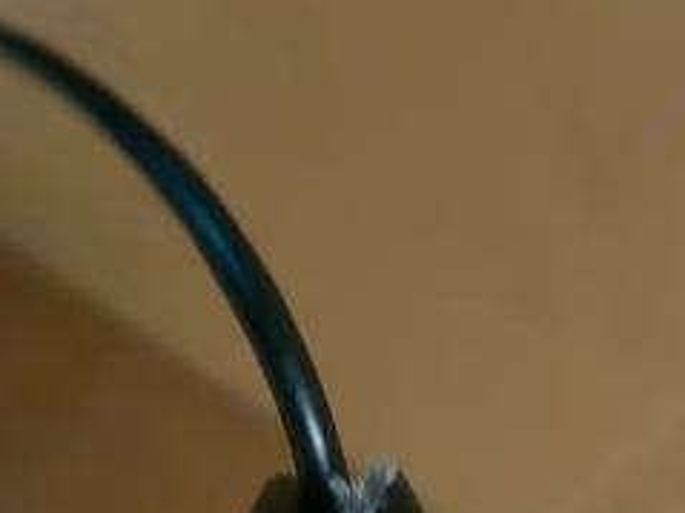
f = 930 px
**Question:** Which sits further from the lens, point 448,156 or point 98,173?
**Answer:** point 98,173

**Question:** Which sits further from the lens, point 385,239 or point 202,279?
**Answer:** point 202,279

**Question:** Which sits further from the lens, point 422,15 or point 130,35?
**Answer:** point 130,35

**Question:** What's the distance from my viewpoint to point 296,61?
**Answer:** 319 mm

**Question:** What's the 3D distance point 98,173 to point 130,35?
**Answer:** 100 mm

